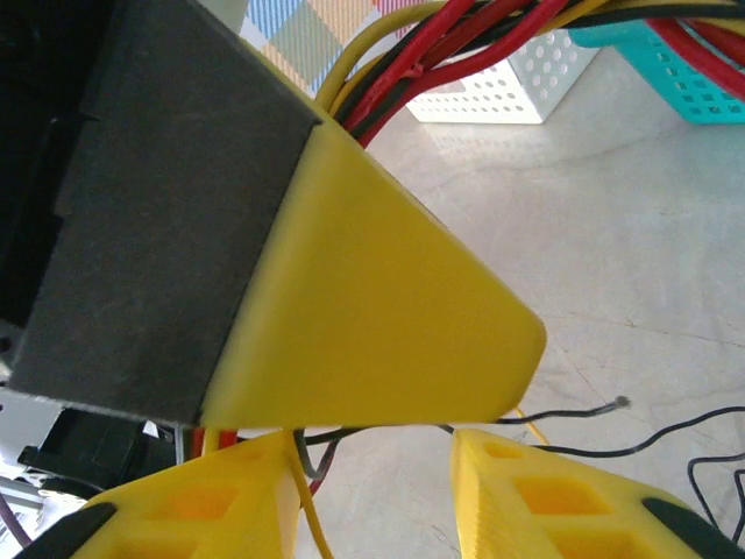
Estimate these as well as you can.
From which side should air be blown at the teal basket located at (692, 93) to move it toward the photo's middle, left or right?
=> Right.
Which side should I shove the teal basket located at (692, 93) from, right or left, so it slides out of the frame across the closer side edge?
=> Left.
